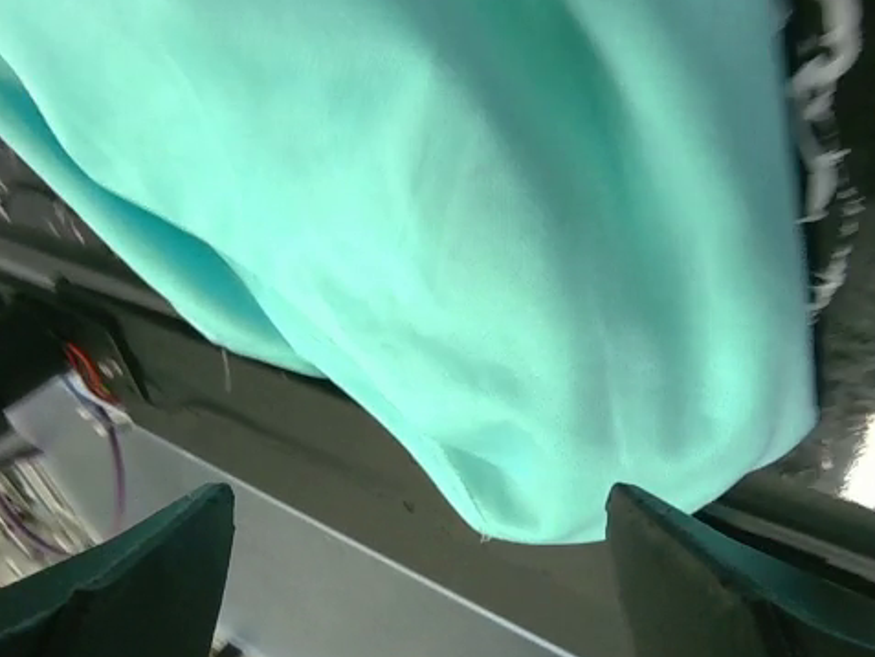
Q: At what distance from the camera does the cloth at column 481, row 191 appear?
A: Depth: 0.163 meters.
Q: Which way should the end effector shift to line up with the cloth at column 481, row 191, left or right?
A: My answer: right.
